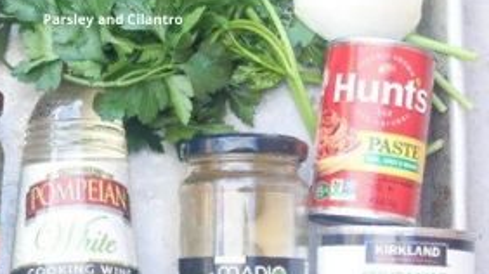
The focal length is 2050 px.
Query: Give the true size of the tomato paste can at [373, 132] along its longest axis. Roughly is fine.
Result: 9 cm.
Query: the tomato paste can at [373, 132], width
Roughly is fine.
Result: 5 cm.
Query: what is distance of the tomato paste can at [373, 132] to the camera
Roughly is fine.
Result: 96 cm.
